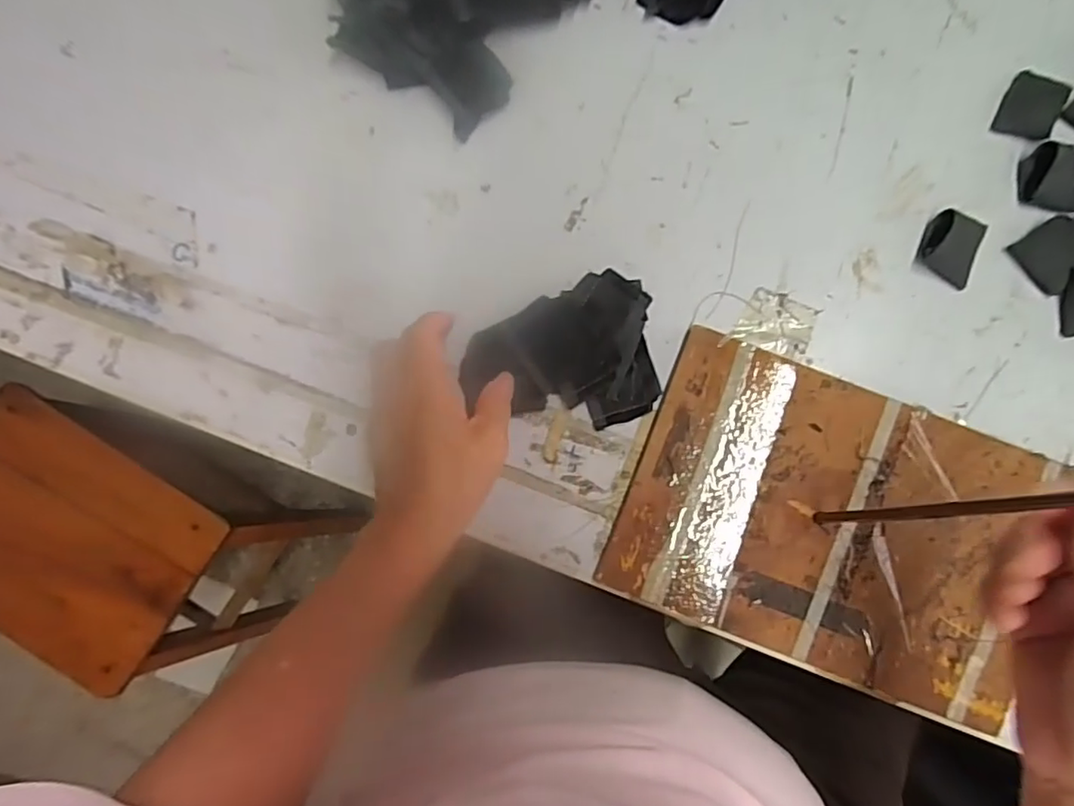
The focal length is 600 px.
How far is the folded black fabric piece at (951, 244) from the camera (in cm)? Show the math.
Opposite edges: (962, 213), (938, 277)
Actual size: about 4.5 cm
Size in the image = sqrt((962 - 938)^2 + (277 - 213)^2) = 68 px
Depth = focal length * actual size / size in the image = 600 * 4.5 / 68 = 39.7 cm
